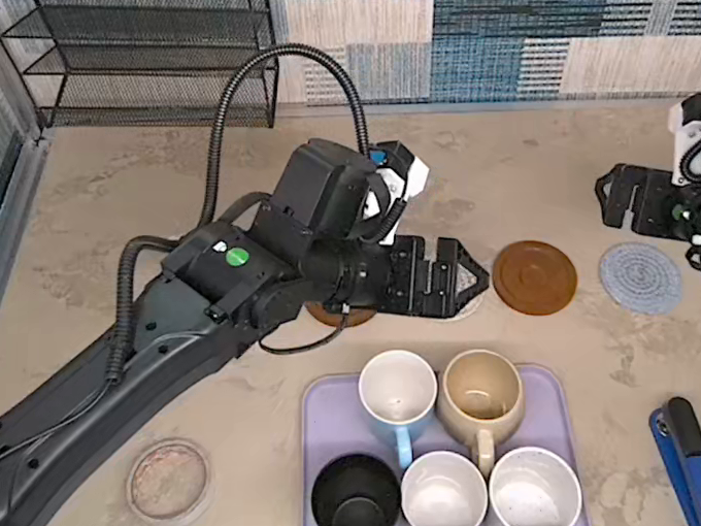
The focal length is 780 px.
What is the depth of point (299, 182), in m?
0.565
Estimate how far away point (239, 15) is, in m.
1.133
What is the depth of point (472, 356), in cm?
86.6
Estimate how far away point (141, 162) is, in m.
1.174
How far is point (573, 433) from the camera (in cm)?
89.0
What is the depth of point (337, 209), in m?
0.576
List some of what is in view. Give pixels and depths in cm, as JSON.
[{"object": "beige ceramic mug", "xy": [480, 398], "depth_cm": 91.4}, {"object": "blue-grey woven round coaster", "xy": [640, 276], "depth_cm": 102.6}, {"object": "white mug blue handle", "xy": [395, 388], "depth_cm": 88.8}, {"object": "white speckled mug", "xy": [535, 491], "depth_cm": 84.4}, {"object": "black mug", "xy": [356, 495], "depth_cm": 84.1}, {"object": "blue black stapler", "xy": [686, 455], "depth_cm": 84.2}]
